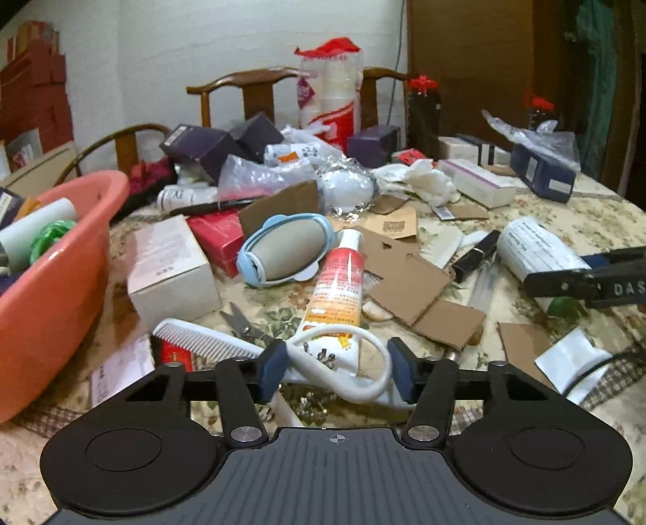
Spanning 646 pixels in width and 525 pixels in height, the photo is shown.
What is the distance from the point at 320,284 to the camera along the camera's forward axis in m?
0.214

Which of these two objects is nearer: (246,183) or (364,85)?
(246,183)

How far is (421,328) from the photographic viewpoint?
0.194 m

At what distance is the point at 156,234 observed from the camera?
0.234 metres

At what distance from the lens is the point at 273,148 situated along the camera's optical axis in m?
0.372

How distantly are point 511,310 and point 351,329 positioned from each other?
0.133 m

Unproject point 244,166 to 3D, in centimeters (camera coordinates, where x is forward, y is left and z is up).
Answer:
(29.5, 9.5, 11.2)

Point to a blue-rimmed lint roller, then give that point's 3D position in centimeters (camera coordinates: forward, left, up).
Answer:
(285, 248), at (23.0, 3.8, 1.9)

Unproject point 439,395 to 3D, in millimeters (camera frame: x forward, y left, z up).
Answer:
(76, -29, -34)

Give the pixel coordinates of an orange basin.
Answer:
(49, 291)

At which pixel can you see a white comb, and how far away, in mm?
(198,341), 170 mm

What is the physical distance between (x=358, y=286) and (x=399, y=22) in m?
1.545

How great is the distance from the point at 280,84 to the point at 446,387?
1.384 metres

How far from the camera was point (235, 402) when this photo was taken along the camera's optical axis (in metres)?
0.073

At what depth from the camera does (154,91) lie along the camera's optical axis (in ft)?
3.343

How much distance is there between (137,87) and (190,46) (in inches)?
12.55

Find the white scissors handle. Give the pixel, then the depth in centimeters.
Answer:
[355, 364], 17.5 centimeters

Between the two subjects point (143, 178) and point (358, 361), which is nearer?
point (358, 361)

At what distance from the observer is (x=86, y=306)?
0.165 meters

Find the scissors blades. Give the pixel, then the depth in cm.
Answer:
[242, 325], 20.5 cm

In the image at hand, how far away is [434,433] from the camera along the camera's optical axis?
0.060 metres

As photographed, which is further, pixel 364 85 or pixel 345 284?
pixel 364 85

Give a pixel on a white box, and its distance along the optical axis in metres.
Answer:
(172, 265), 0.195 metres
